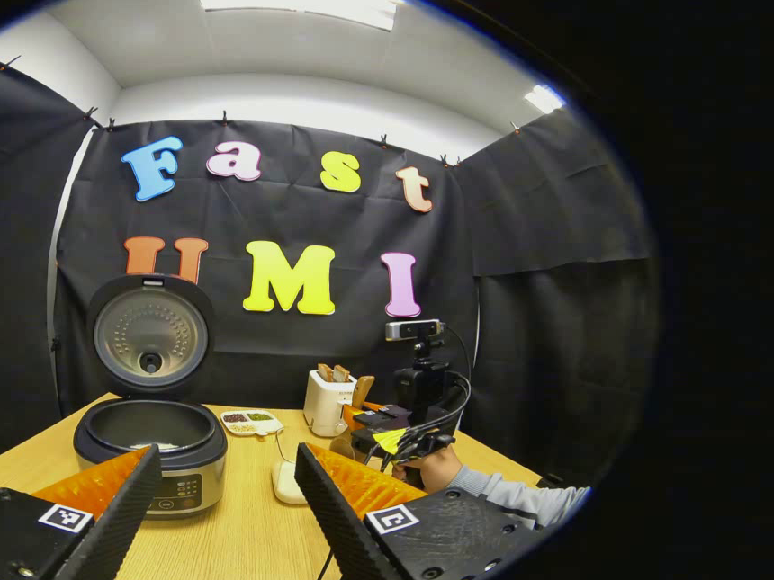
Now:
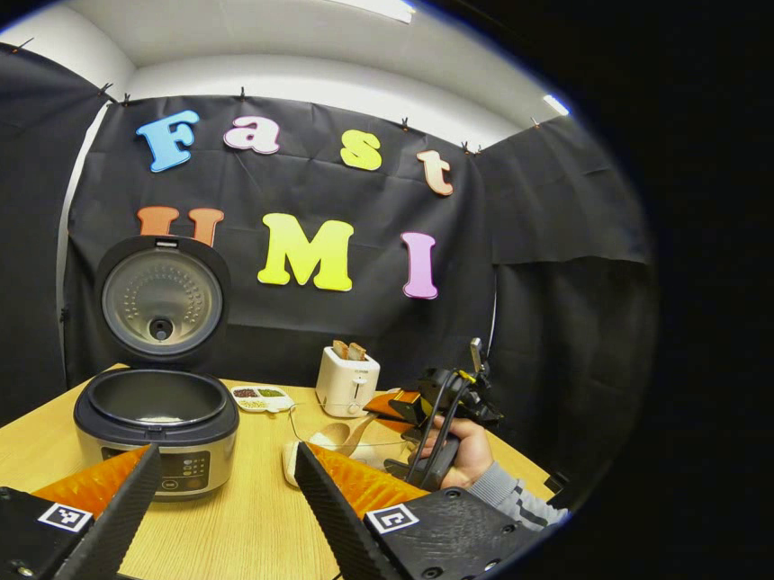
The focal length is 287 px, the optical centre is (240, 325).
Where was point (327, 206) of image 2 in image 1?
[308, 231]
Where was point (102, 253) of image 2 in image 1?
[92, 288]
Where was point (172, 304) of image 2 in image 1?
[160, 337]
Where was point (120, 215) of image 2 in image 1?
[107, 245]
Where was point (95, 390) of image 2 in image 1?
[92, 420]
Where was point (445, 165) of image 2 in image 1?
[423, 181]
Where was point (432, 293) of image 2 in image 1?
[414, 311]
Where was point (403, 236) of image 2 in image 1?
[383, 256]
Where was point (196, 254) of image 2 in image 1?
[181, 291]
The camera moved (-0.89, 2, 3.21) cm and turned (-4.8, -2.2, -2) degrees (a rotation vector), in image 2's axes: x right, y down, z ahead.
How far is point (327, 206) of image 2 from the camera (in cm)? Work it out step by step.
In image 1: (308, 231)
Lens distortion: too large to triangulate
Estimated depth ≈ 100.2 cm
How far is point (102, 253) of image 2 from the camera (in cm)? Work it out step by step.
In image 1: (92, 288)
Lens distortion: too large to triangulate
Estimated depth ≈ 97.6 cm
